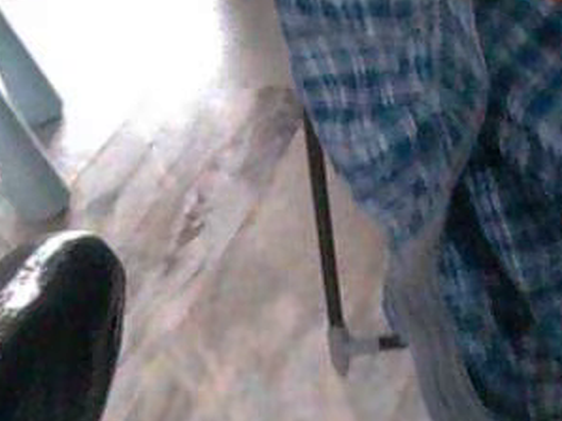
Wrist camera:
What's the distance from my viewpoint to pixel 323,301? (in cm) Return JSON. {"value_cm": 90.8}
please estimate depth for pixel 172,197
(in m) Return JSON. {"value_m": 1.061}
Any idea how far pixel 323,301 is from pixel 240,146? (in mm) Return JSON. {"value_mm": 304}
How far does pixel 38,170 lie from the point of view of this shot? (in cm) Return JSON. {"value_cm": 106.7}
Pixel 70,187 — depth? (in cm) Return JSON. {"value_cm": 110.6}
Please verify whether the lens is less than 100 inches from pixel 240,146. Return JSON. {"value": true}
